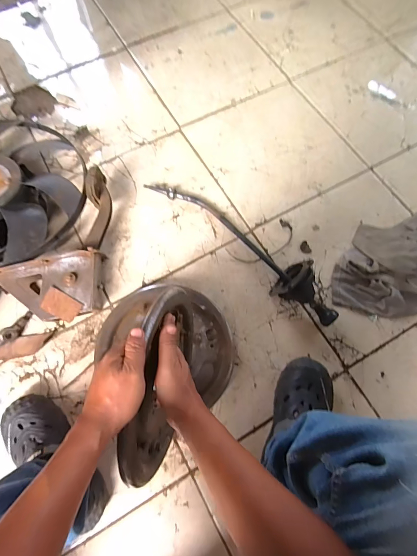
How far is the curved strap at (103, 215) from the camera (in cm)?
75.7
